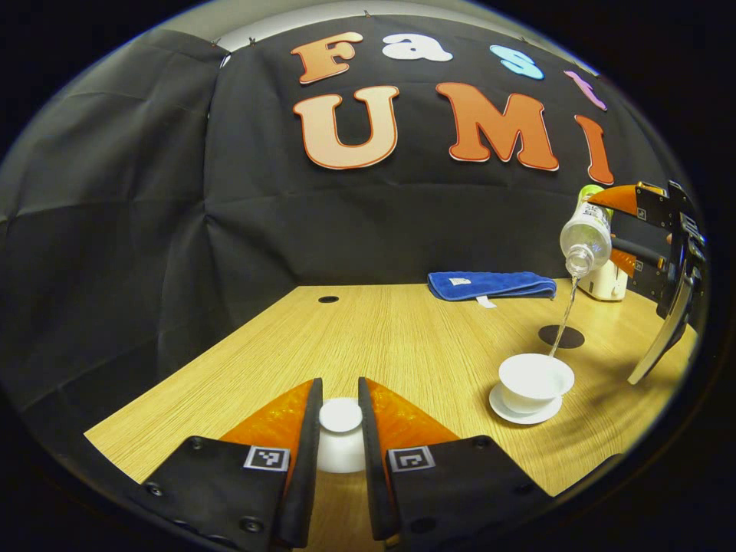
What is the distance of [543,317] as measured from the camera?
44.0 centimetres

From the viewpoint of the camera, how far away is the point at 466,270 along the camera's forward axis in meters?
0.709

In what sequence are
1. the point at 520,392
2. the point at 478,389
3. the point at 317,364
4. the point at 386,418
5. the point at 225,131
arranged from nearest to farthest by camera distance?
the point at 386,418 → the point at 520,392 → the point at 478,389 → the point at 317,364 → the point at 225,131

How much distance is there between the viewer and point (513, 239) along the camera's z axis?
0.643 m

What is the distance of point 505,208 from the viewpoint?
2.015ft

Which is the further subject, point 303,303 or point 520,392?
point 303,303

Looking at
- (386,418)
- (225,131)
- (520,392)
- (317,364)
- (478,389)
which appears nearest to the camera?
(386,418)

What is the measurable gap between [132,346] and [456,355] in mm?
684

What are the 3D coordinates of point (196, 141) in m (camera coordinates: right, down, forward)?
(-0.496, -0.475, 0.498)

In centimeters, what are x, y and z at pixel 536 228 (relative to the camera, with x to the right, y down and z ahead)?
(51.8, -16.5, 60.7)

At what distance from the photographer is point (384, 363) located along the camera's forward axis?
0.353 m

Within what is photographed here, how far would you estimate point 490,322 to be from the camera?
18.37 inches

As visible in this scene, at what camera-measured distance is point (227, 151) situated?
573 millimetres

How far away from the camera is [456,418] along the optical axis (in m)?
0.218

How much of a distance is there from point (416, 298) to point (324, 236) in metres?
0.336

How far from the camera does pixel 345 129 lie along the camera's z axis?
596 millimetres

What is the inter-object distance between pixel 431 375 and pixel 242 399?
0.844ft

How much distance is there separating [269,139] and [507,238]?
2.601 ft

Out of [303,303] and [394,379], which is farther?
[303,303]

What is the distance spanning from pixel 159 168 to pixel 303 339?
2.006ft

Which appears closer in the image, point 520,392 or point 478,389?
point 520,392

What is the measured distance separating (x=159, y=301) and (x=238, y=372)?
36.3cm

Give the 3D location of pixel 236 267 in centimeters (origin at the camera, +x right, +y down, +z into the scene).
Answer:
(-41.6, -3.2, 70.1)
